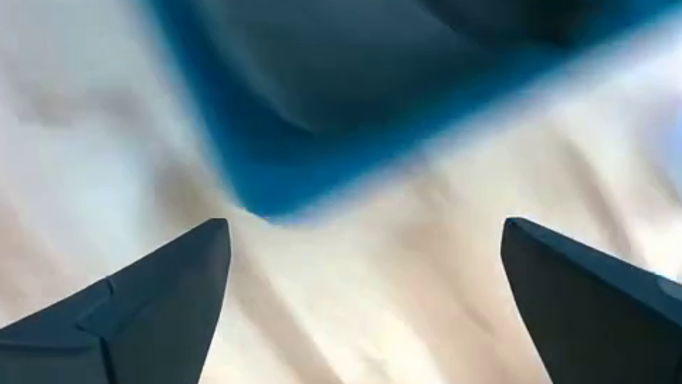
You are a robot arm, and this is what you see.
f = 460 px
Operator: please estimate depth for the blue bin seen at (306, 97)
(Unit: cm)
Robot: 21.9 cm
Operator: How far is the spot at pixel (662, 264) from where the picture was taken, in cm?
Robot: 26.4 cm
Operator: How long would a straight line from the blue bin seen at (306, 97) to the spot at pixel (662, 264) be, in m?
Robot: 0.221 m
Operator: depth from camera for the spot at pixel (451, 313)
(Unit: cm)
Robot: 24.2 cm
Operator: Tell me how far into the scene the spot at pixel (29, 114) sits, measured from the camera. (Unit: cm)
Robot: 19.6 cm
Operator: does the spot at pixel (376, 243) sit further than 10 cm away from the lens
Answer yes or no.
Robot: Yes
